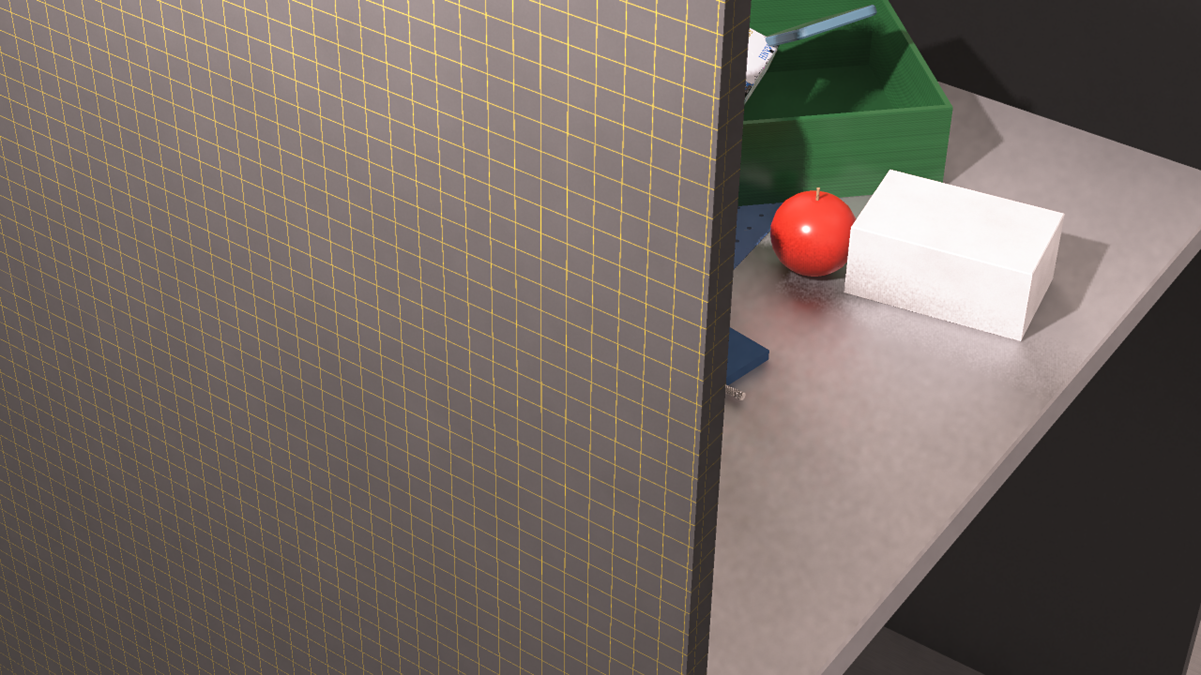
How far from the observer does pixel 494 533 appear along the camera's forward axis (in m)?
1.051

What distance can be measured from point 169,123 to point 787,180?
2.226 ft

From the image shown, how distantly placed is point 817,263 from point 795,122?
5.08 inches

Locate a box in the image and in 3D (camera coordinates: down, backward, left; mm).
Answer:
(953, 254), at (-59, -1469, -251)

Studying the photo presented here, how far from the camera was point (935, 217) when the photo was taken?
1.505 m

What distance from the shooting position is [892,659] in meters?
2.430

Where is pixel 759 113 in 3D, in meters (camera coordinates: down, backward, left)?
(-0.187, -1.726, -0.133)

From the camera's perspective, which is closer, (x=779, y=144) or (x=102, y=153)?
(x=102, y=153)

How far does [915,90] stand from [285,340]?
2.486ft

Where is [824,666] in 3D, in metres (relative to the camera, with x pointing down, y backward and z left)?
(0.196, -1.229, -0.133)

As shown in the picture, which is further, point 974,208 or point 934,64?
point 934,64

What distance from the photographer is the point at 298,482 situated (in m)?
1.134

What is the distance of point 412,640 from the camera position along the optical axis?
45.12 inches

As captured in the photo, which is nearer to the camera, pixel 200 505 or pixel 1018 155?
pixel 200 505

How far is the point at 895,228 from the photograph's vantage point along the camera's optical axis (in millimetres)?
1493

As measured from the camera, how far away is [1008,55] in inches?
77.67

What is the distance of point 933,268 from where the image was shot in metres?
1.483

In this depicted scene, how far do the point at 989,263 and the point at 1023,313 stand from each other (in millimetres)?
45
